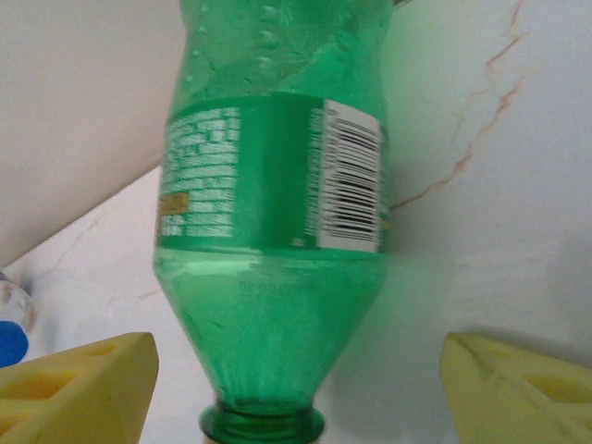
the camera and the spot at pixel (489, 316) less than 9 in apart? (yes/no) Yes.
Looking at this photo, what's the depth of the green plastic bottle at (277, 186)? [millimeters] 74 mm.
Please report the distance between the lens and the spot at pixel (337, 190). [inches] 3.1 in.
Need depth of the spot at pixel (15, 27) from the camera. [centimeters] 13.0 cm.
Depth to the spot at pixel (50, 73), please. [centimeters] 15.2 cm.
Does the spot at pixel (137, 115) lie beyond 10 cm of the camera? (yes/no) Yes.
